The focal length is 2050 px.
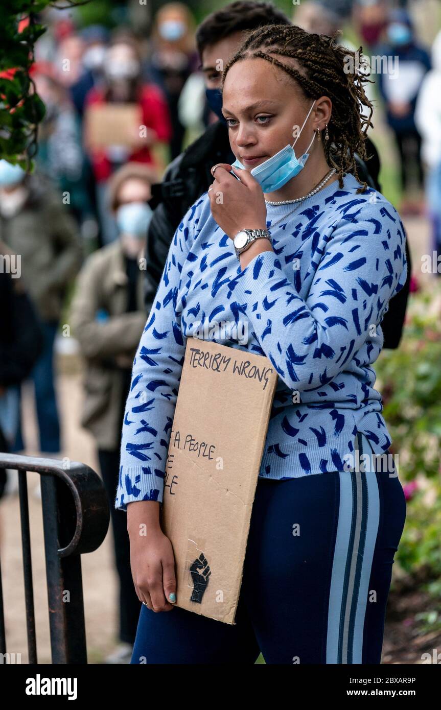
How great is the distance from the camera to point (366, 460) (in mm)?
4035

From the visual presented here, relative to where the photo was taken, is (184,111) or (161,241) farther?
(184,111)

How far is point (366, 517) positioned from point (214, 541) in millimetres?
318

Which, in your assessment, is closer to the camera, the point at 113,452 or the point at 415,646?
the point at 415,646

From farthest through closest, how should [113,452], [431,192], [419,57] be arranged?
[419,57], [431,192], [113,452]

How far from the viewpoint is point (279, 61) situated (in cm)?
415

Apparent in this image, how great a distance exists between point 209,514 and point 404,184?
65.9 ft

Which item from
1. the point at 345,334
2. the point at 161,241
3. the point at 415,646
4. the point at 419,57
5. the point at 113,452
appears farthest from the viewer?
the point at 419,57

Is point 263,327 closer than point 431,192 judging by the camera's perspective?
Yes

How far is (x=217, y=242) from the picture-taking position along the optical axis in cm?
434

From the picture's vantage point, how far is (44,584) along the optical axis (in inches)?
452

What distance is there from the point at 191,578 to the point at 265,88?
1.01 metres

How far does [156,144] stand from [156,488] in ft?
57.4

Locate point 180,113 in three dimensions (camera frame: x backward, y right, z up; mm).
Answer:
(-25328, -492, 2988)

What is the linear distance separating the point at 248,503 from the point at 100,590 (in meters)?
7.67

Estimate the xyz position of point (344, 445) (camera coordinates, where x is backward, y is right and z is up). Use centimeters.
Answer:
(-399, 24, -18)

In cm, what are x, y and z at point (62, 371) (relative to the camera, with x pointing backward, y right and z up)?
(-2016, -156, -16)

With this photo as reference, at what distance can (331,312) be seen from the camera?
384 centimetres

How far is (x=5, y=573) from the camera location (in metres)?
12.1

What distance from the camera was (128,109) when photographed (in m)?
20.0

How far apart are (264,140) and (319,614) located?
0.95 meters

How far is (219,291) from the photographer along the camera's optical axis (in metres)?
4.18
